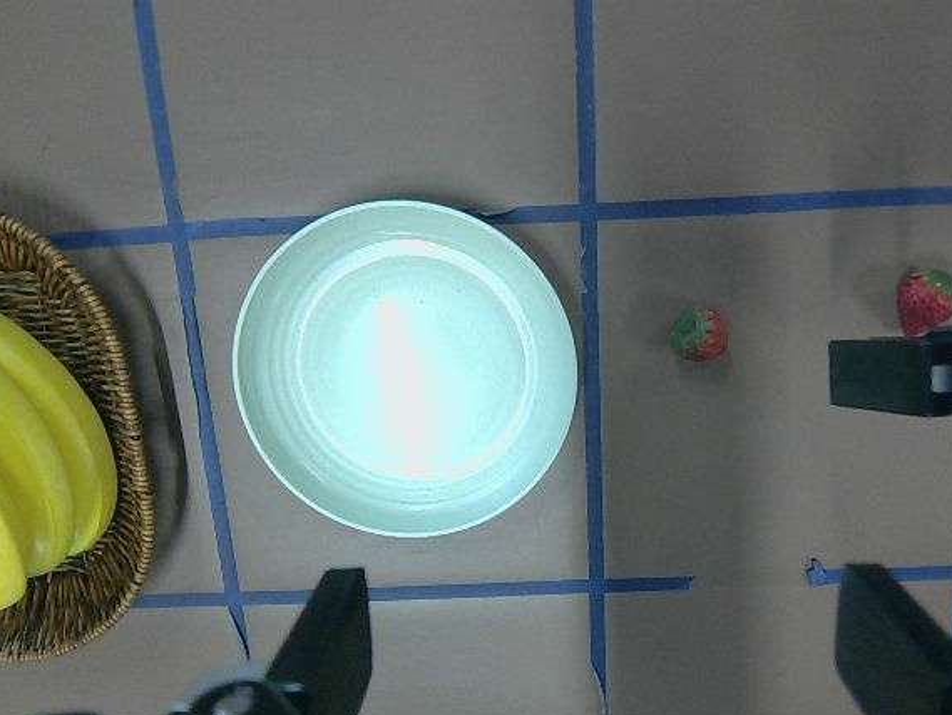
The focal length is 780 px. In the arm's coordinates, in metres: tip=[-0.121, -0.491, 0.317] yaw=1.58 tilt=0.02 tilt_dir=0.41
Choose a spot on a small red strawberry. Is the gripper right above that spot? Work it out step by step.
Small red strawberry: pixel (927, 293)
Going straight down, the gripper lands at: (572, 349)
Offset right in the picture ≈ 0.197 m
Offset up in the picture ≈ 0.028 m
Picture right, in the arm's axes = (cos(yaw), sin(yaw)) = (cos(1.58), sin(1.58)) = (-0.009, 1.000)
Picture up, in the arm's axes = (-sin(yaw), cos(yaw)) = (-1.000, -0.009)
Move = offset right × picture right + offset up × picture up = 0.197 × (-0.009, 1.000) + 0.028 × (-1.000, -0.009) = (-0.030, 0.197) m
New position = tip + move = (-0.121, -0.491) + (-0.030, 0.197) = (-0.151, -0.294) m
Length of the move = √((-0.030)² + 0.197²) = 0.199 m
Lined up (within 0.02 m)? 0.199 ≥ 0.02, so no
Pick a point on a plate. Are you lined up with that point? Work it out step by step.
Plate: pixel (407, 355)
Going straight down, the gripper lands at: (572, 349)
Offset right in the picture ≈ -0.098 m
Offset up in the picture ≈ -0.004 m
Picture right, in the arm's axes = (cos(yaw), sin(yaw)) = (cos(1.58), sin(1.58)) = (-0.009, 1.000)
Picture up, in the arm's axes = (-sin(yaw), cos(yaw)) = (-1.000, -0.009)
Move = offset right × picture right + offset up × picture up = -0.098 × (-0.009, 1.000) + (-0.004) × (-1.000, -0.009) = (0.005, -0.098) m
New position = tip + move = (-0.121, -0.491) + (0.005, -0.098) = (-0.116, -0.589) m
Length of the move = √(0.005² + (-0.098)²) = 0.098 m
Lined up (within 0.02 m)? 0.098 ≥ 0.02, so no
